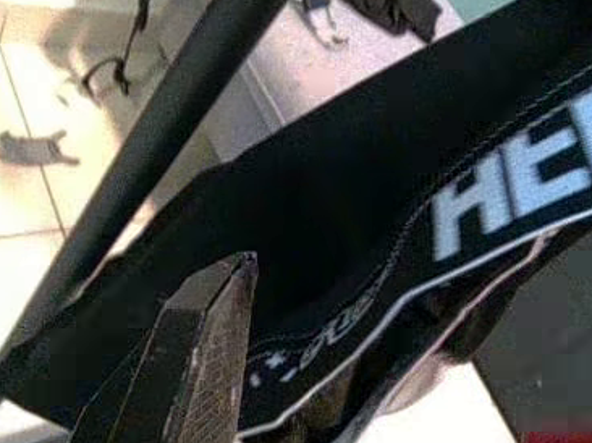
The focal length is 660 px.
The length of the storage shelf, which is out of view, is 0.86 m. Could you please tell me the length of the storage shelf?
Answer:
0.86 m
Which is nearer in depth, the black lettered garment near x=555, y=167 or the spot at pixel x=15, y=253?
Answer:
the black lettered garment near x=555, y=167
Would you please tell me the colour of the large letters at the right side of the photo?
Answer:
White or pale grey-blue
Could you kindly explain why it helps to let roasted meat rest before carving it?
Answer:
Resting helps the meat keep more of its juices when it is cut.
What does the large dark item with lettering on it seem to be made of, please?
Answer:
Fabric
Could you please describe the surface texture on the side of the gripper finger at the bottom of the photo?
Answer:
It has a crosshatched texture of fine lines.
